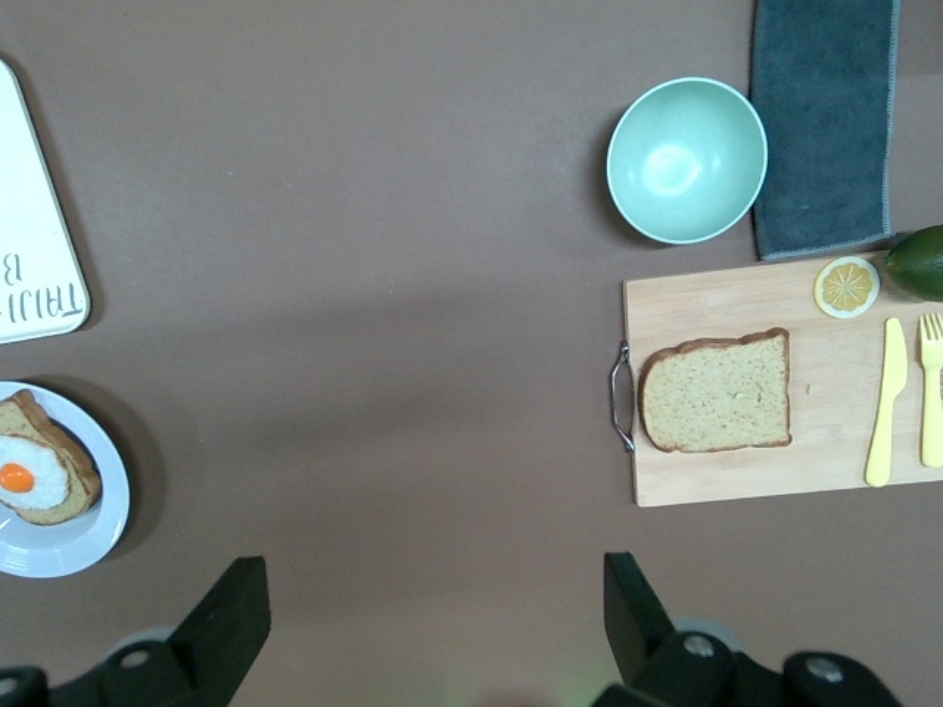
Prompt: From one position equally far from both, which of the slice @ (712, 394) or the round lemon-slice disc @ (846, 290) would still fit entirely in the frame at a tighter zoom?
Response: the round lemon-slice disc

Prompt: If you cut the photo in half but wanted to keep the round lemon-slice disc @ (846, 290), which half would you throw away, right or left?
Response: left

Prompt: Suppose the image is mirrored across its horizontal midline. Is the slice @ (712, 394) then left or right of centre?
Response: right

